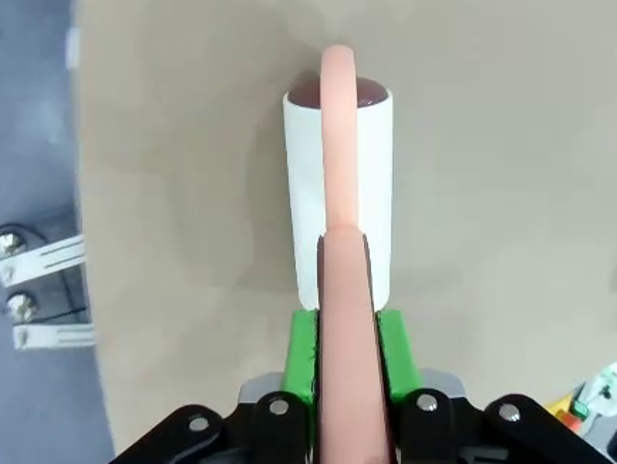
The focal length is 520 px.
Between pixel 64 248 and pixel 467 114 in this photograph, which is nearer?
pixel 467 114

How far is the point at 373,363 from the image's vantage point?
0.136 m

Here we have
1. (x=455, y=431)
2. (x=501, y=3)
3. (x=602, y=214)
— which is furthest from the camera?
(x=602, y=214)

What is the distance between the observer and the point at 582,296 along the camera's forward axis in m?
0.448

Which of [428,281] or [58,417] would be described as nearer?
[428,281]

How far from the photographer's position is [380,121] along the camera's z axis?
0.200 meters

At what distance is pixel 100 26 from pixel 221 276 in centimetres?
12.8

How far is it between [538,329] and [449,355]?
4.52 inches

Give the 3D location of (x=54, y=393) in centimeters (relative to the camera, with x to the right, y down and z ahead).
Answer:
(-70.2, 44.8, 126.4)

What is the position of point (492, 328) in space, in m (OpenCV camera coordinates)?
(0.144, 0.077, 0.386)

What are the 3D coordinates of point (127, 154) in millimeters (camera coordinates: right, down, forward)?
(-73, -30, 198)

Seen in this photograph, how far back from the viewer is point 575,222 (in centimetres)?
38.3

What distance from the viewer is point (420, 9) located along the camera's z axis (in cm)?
23.0

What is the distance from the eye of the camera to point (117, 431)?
10.16 inches

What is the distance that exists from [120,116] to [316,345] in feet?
0.383

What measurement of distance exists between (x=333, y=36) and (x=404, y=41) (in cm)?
4.0

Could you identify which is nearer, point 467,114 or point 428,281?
point 467,114

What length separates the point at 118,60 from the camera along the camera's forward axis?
0.590 feet

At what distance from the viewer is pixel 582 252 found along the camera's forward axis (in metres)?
0.410

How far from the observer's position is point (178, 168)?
0.695 ft

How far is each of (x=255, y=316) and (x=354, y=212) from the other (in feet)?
0.356

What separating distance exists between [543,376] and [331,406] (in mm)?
444

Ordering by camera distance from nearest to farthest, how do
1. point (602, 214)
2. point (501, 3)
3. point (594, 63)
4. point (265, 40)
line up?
point (265, 40) → point (501, 3) → point (594, 63) → point (602, 214)
